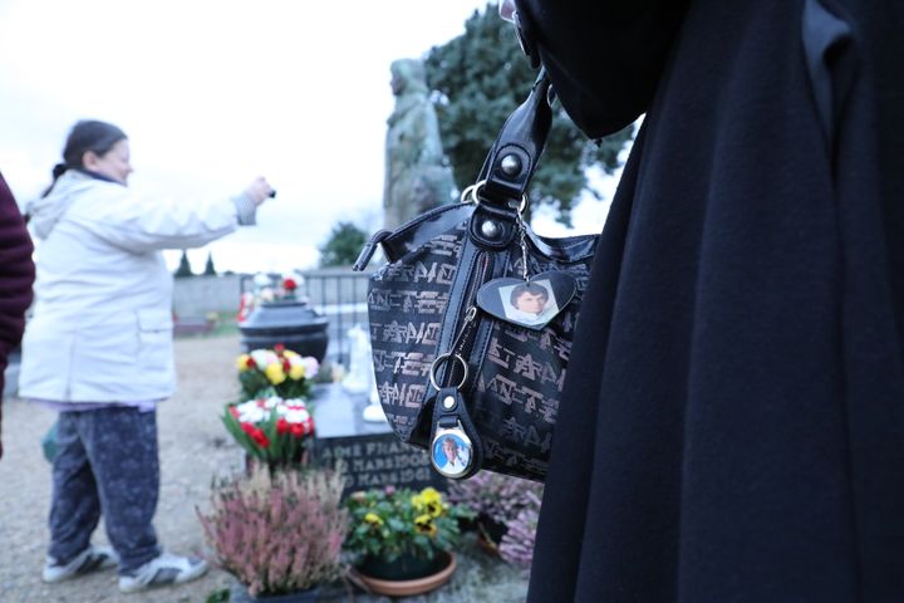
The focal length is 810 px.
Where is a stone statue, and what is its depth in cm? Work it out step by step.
Pixel: (413, 150)
Opposite edges: (411, 59), (413, 216)
Size in the image = √((413 - 411)² + (216 - 59)²) = 157 px
Actual size ≈ 80.0 cm
Distance = focal length × actual size / size in the image = 810 × 80.0 / 157 = 412.7 cm
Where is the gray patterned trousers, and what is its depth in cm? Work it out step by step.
Pixel: (106, 484)
Opposite edges: (108, 407), (119, 572)
Size in the image = √((119 - 108)² + (572 - 407)²) = 165 px
Actual size ≈ 53.9 cm
Distance = focal length × actual size / size in the image = 810 × 53.9 / 165 = 264.6 cm
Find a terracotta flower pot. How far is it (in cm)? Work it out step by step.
Pixel: (404, 577)
Opposite edges: (354, 581), (455, 569)
Size in the image = √((455 - 354)² + (581 - 569)²) = 102 px
Actual size ≈ 32.3 cm
Distance = focal length × actual size / size in the image = 810 × 32.3 / 102 = 256.5 cm
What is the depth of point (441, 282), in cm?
127.6
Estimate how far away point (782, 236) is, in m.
1.02
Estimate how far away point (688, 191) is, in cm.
108.6
